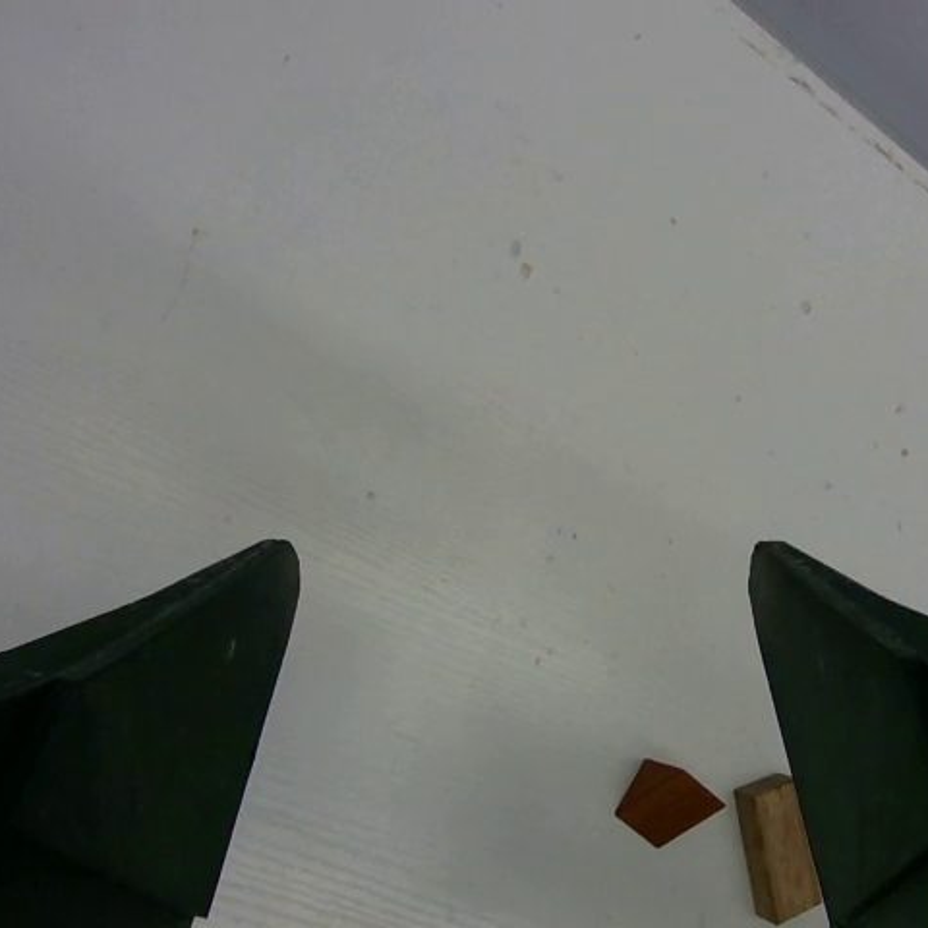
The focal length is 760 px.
[request] To move the tan block at x=778, y=845 to the centre of the picture, should it be slid left or right?
[reply] Left
[request] Which way should the gripper move sideways to back away from the tan block at x=778, y=845, left or right, from the camera's view?
[reply] Left
[request] Counting everything to the gripper's right as seen by the camera, is the reddish-brown block at x=669, y=801 one of the things counted?
[reply] Yes
